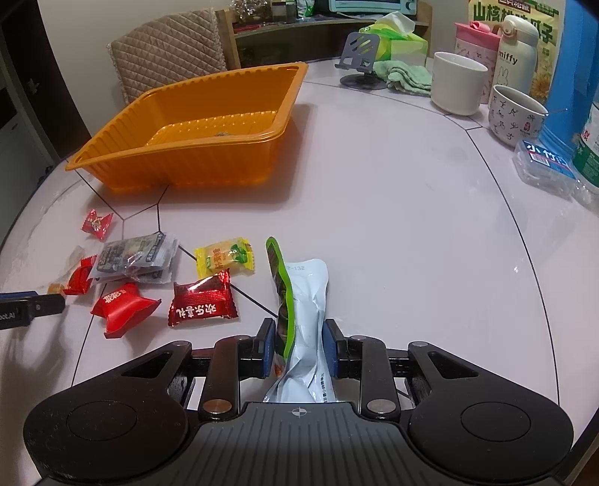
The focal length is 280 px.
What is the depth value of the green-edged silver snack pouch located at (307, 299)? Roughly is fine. 14 cm
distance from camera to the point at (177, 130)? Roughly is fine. 37 cm
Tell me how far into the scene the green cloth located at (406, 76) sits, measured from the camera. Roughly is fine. 36 cm
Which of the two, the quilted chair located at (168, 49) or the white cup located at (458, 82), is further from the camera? the quilted chair
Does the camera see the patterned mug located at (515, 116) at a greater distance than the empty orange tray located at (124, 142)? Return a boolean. false
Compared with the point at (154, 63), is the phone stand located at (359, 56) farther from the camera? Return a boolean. false
